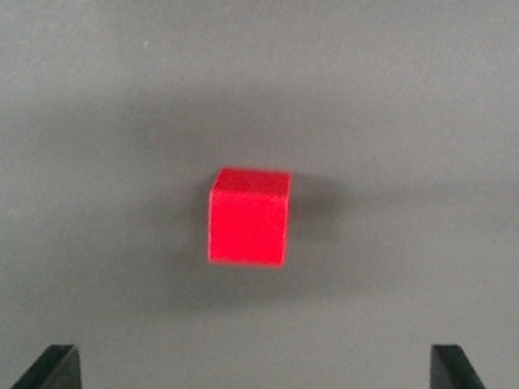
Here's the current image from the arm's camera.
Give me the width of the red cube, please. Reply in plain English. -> The red cube measures 1.4 inches across.
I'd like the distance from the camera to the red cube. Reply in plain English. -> The red cube is at a depth of 10.4 inches.
